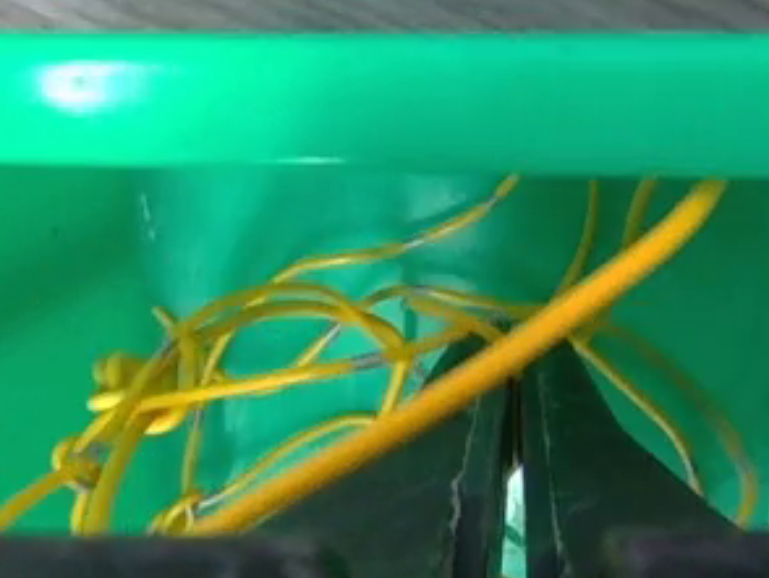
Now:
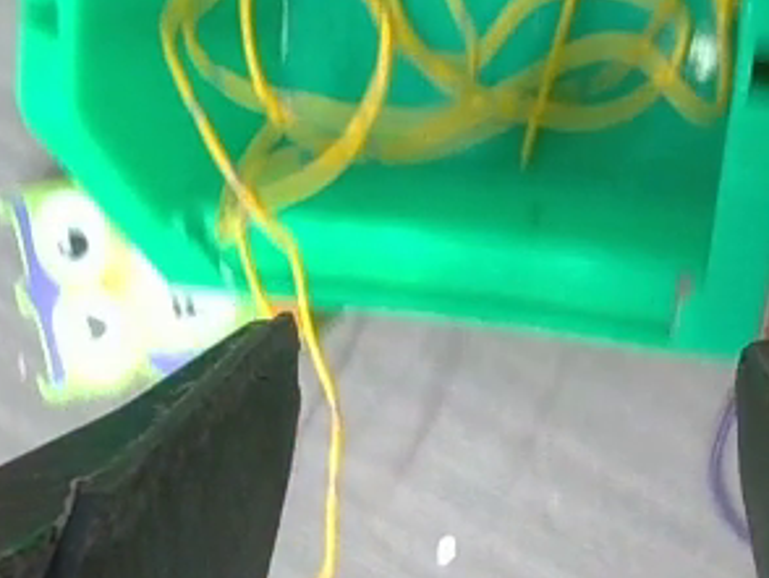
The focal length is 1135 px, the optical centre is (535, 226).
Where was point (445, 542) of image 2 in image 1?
out of view
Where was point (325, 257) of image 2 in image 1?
out of view
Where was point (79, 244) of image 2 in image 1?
out of view
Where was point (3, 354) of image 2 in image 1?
out of view
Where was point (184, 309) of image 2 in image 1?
out of view
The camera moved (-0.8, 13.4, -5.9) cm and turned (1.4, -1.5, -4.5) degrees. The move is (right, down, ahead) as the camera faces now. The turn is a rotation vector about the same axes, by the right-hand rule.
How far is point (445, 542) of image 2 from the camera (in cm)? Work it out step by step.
In image 1: out of view, so can't triangulate
Estimated depth ≈ 26.5 cm
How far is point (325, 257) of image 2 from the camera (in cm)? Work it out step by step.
In image 1: out of view, so can't triangulate
Estimated depth ≈ 20.8 cm
